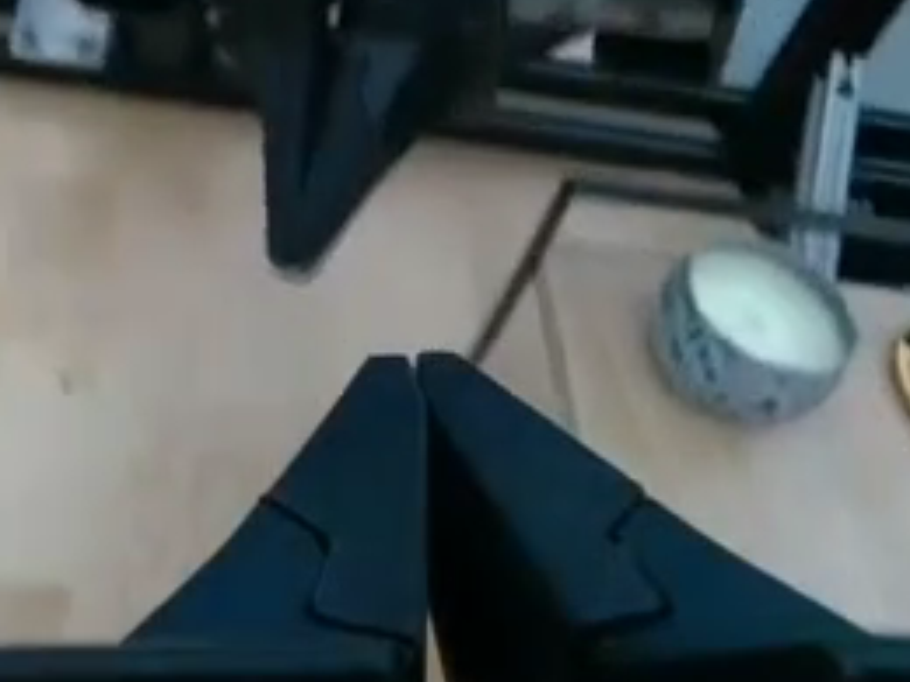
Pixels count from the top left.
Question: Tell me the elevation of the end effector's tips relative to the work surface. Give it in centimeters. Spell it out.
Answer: Thirty-five centimetres.

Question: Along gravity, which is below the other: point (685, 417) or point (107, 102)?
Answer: Point (107, 102).

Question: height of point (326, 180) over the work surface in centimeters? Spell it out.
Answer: Twenty-six centimetres.

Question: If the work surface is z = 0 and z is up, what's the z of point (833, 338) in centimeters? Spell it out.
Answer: Eighteen centimetres.

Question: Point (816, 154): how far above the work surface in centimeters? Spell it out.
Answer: Seven centimetres.

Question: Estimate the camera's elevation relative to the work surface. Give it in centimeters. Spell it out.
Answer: Forty-four centimetres.

